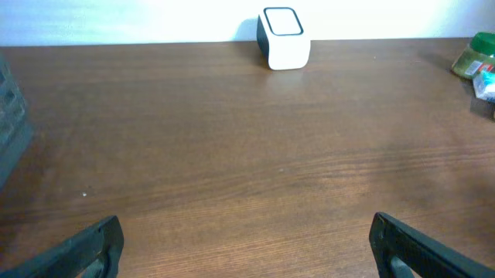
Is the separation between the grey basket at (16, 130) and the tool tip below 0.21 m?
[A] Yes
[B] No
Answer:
B
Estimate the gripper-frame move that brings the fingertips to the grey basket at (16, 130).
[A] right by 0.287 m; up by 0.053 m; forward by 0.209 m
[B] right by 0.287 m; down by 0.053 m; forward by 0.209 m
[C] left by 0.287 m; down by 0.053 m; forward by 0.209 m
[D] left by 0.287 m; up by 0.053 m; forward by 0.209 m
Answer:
C
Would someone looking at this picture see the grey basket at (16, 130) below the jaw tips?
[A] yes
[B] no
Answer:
B
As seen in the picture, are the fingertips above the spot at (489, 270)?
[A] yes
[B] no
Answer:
A
